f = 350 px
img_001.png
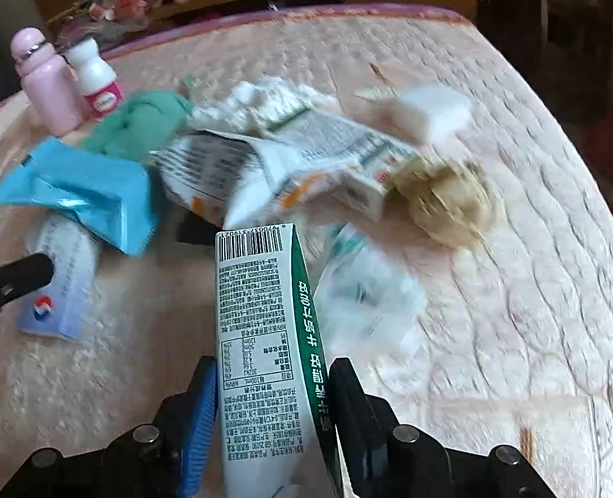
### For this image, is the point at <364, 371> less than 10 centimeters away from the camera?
no

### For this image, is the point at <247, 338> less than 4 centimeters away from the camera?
no

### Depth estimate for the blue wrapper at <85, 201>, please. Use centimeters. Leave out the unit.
19.5

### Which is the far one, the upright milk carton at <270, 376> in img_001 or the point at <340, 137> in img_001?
point at <340, 137> in img_001

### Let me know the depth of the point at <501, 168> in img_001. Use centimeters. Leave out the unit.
23.6

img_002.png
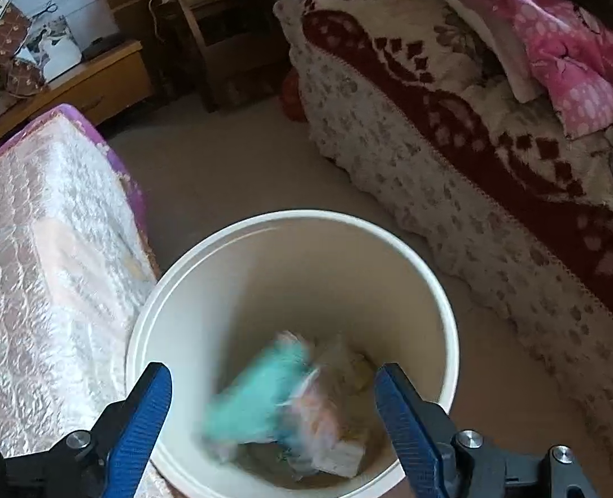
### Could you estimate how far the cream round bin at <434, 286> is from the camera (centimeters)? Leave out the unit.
25.8

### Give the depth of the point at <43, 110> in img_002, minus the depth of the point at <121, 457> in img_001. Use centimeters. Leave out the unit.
96.4

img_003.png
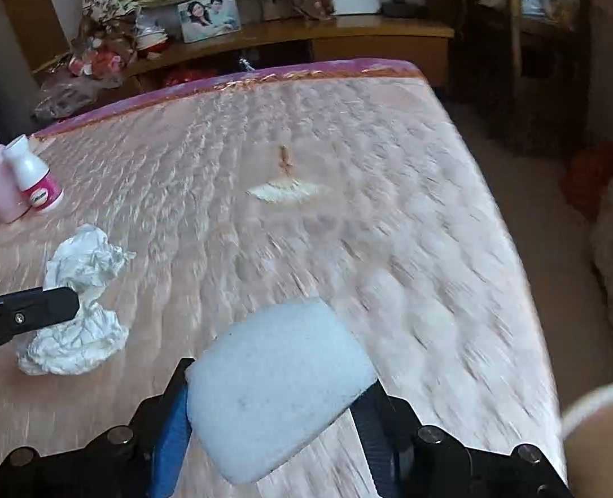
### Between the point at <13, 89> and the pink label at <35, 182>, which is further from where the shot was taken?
point at <13, 89>

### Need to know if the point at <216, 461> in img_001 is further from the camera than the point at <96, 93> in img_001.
no

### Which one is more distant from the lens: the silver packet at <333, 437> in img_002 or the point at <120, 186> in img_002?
point at <120, 186> in img_002

